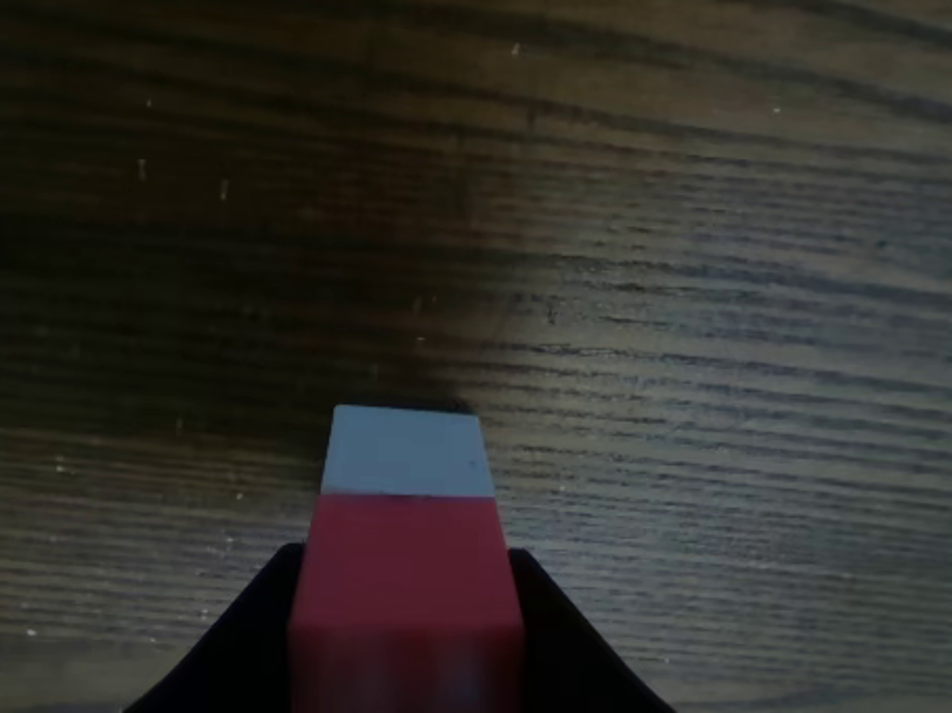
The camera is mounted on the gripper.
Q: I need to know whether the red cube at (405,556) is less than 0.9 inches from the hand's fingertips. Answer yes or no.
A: yes
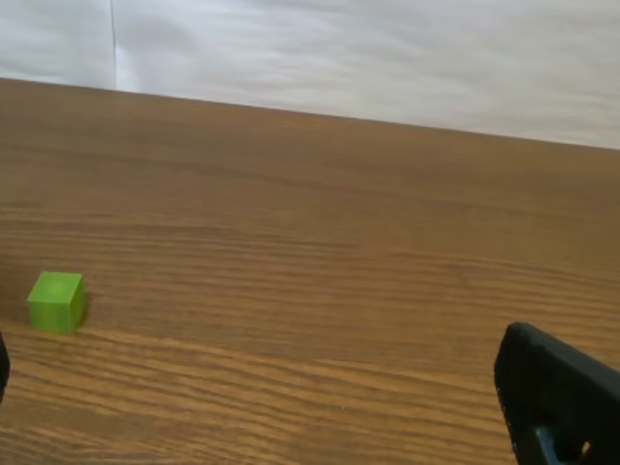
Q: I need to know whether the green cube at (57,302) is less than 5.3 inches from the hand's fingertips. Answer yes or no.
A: no
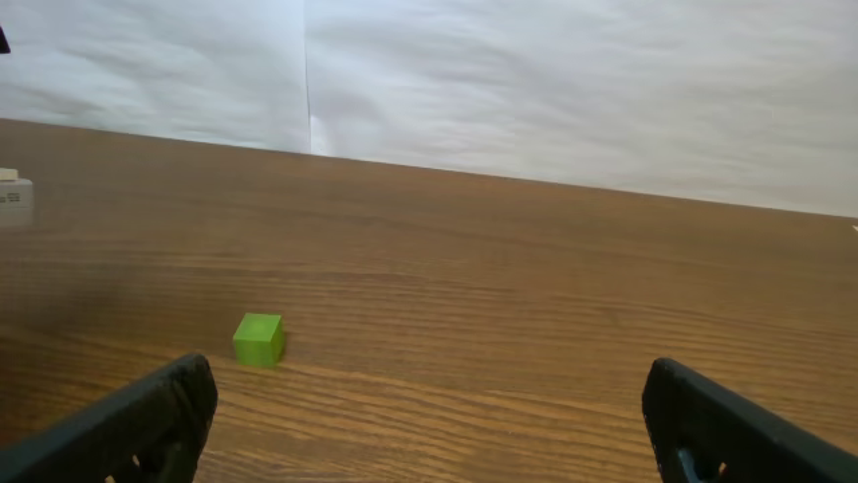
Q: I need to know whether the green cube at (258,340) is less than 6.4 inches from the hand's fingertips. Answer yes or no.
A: no
